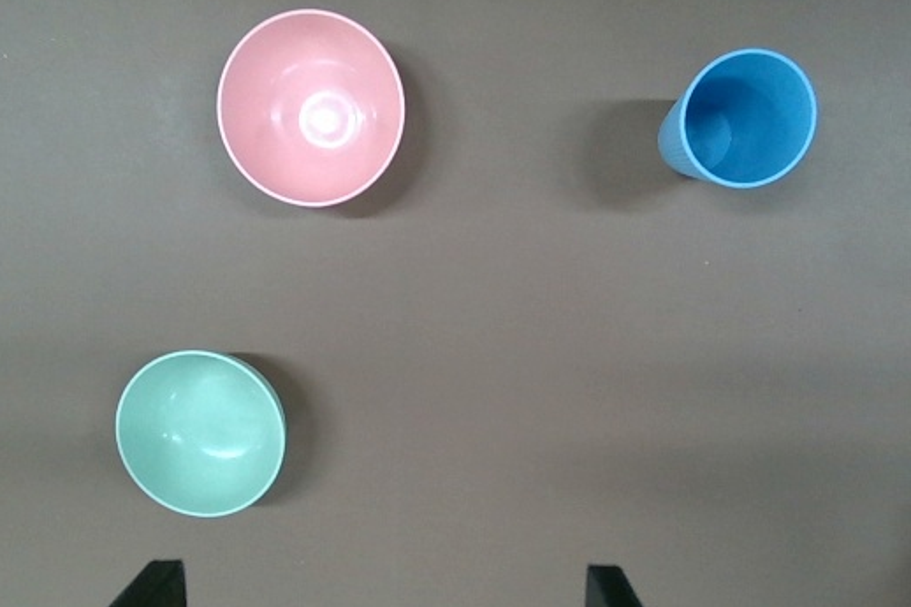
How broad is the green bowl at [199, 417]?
Around 5.1 inches.
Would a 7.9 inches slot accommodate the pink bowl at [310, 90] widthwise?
Yes.
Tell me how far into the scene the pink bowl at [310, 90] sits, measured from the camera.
Around 20.5 inches.
